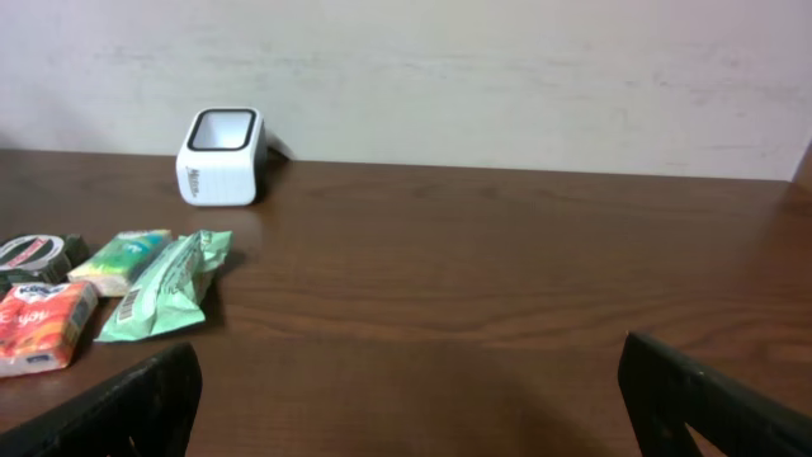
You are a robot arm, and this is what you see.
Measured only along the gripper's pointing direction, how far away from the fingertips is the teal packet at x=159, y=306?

About 0.174 m along the axis.

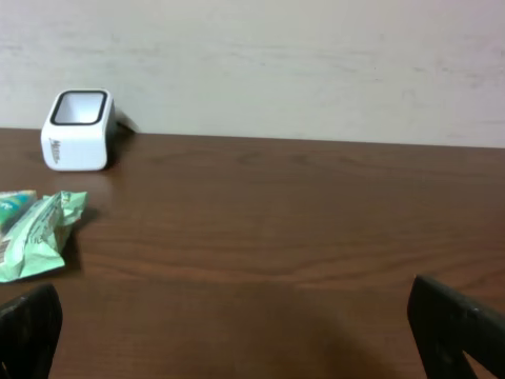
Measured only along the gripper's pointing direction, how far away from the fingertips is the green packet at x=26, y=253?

About 0.174 m along the axis.

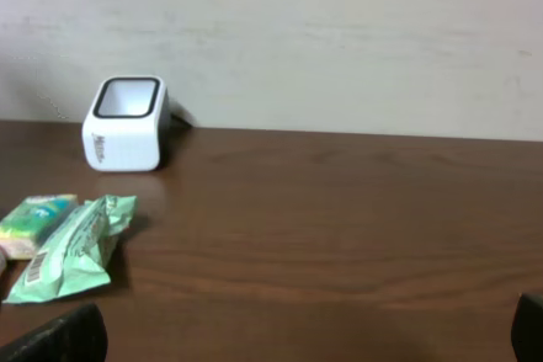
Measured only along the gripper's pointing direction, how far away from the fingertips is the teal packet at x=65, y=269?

About 0.174 m along the axis.

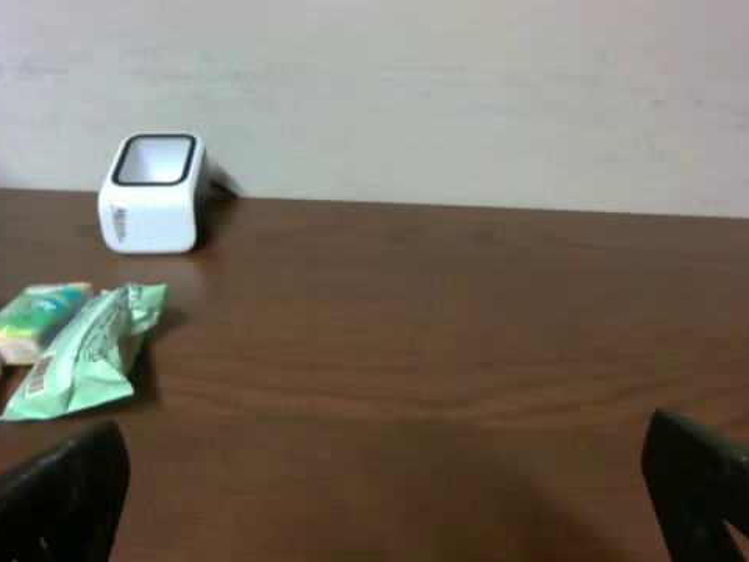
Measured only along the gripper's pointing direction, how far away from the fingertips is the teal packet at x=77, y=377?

About 0.174 m along the axis.

